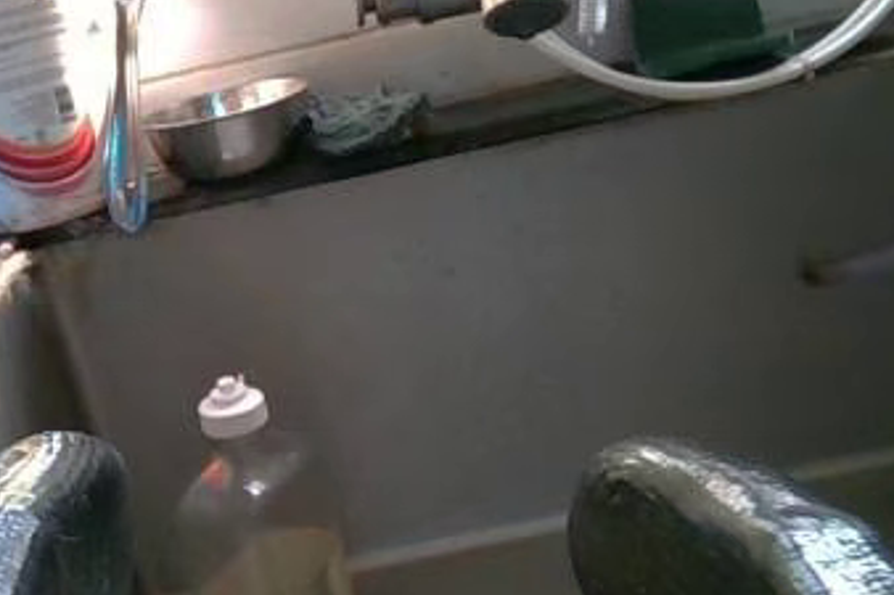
Do you know how wide the steel bowl located at 223,133 is?
Answer:
7.2 cm
